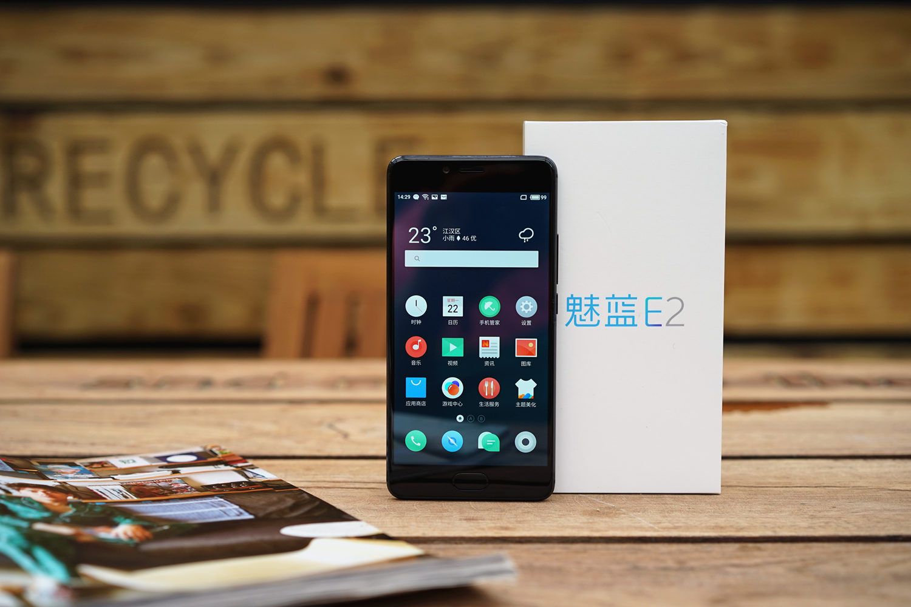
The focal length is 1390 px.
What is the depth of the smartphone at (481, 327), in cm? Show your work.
Edges: (471, 155), (471, 499)
Actual size across the view ≈ 15.3 cm
Size in the image = 499 - 155 = 344 px
Depth = focal length · actual size / size in the image = 1390 · 15.3 / 344 = 61.8 cm
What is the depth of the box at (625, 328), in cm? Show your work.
Edges: (625, 122), (625, 492)
Actual size across the view ≈ 17.4 cm
Size in the image = 492 - 122 = 370 px
Depth = focal length · actual size / size in the image = 1390 · 17.4 / 370 = 65.4 cm
